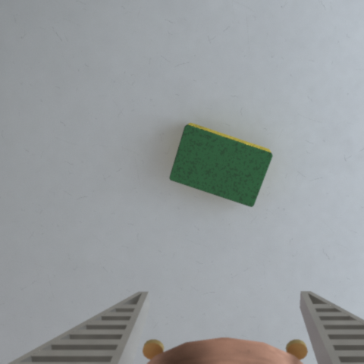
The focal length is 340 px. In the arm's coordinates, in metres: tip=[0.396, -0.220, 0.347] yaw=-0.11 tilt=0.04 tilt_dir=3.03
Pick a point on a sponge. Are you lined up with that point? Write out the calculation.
Sponge: at (219, 165)
Going straight down, the gripper lands at: (232, 163)
Error right in the picture ≈ -0.014 m
Error up in the picture ≈ -0.002 m
Picture right, in the arm's axes = (cos(yaw), sin(yaw)) = (cos(-0.11), sin(-0.11)) = (0.994, -0.110)
Picture up, in the arm's axes = (-sin(yaw), cos(yaw)) = (0.110, 0.994)
Move = error right × picture right + error up × picture up = -0.014 × (0.994, -0.110) + (-0.002) × (0.110, 0.994) = (-0.014, 0.000) m
Target = tip + move = (0.396, -0.220) + (-0.014, 0.000) = (0.382, -0.220) m
Length of the move = √((-0.014)² + 0.000²) = 0.014 m
Lined up (within 0.02 m)? 0.014 < 0.02, so yes
